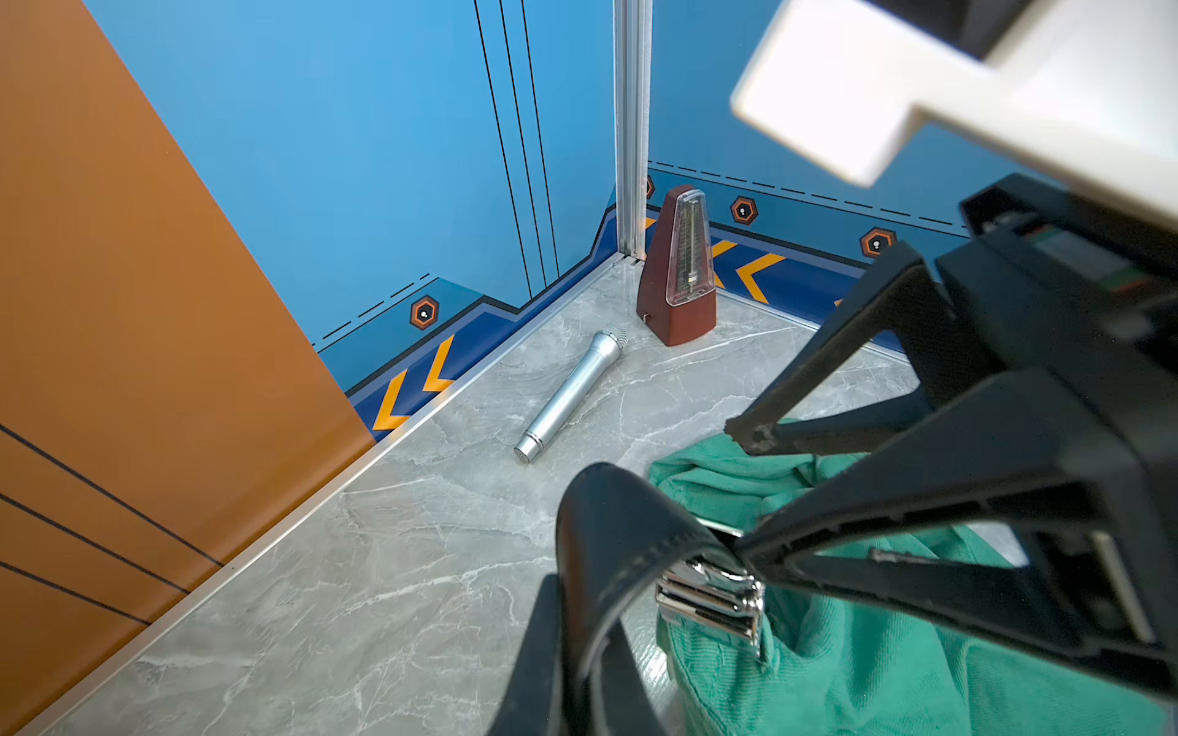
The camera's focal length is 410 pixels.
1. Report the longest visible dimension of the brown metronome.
about 20.6 centimetres
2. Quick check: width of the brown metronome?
about 9.6 centimetres
